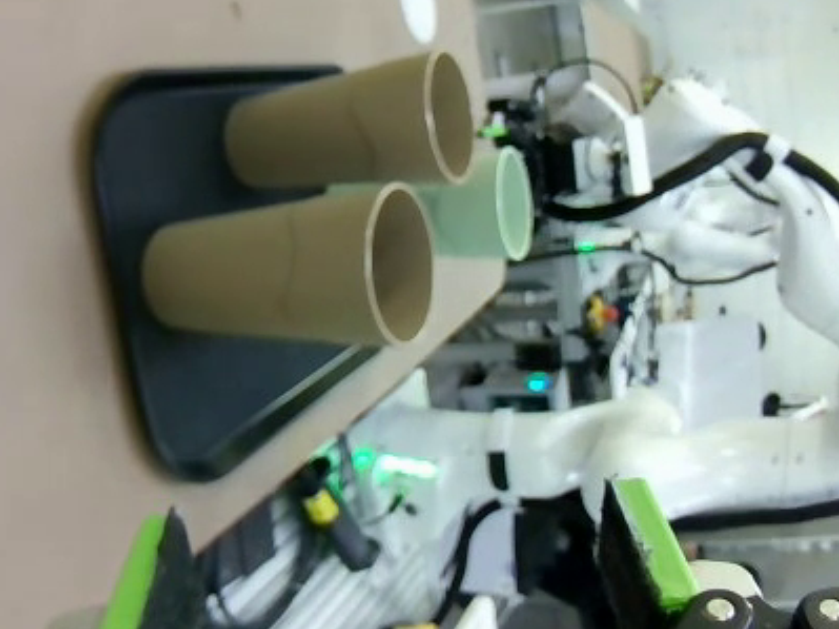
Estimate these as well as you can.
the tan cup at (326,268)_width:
0.070m
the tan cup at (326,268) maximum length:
0.169m
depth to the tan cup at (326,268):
0.372m
